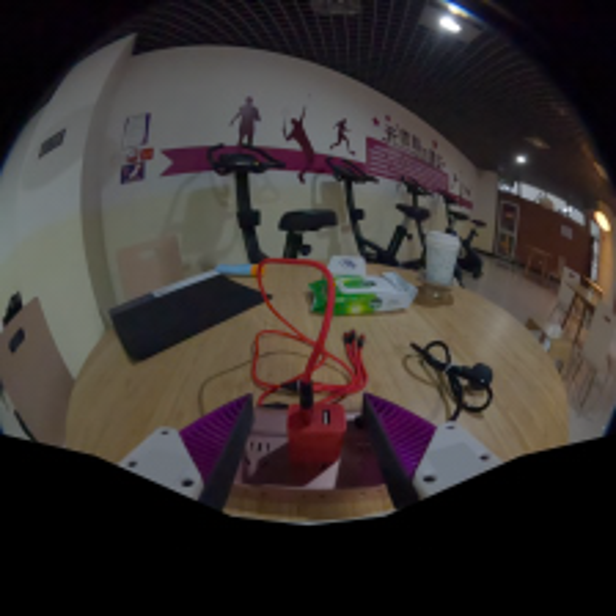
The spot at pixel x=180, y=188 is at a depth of 1.45 metres.
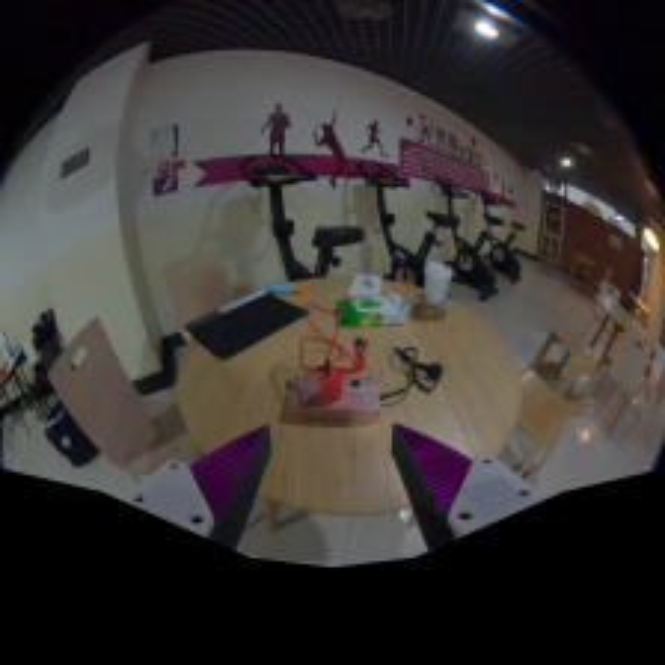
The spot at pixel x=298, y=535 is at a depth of 0.86 metres.
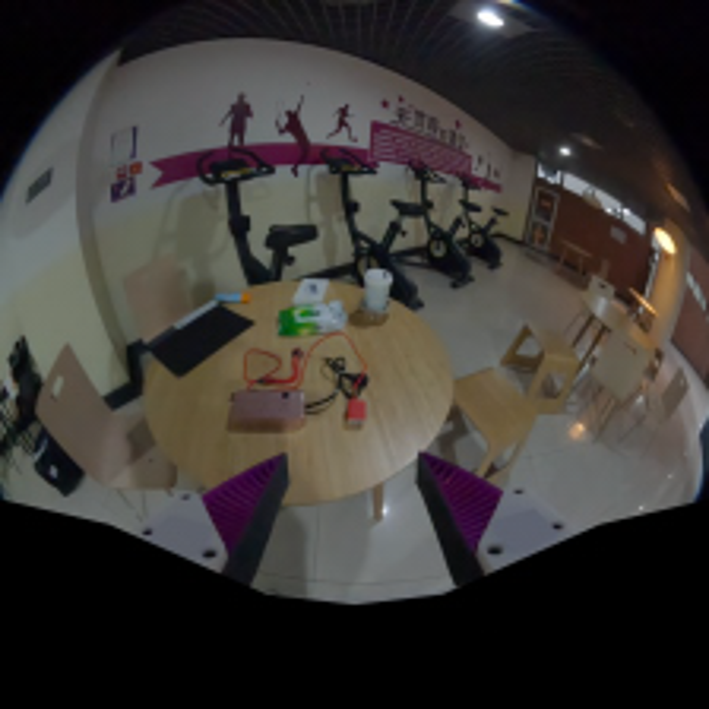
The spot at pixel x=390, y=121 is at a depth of 2.29 metres.
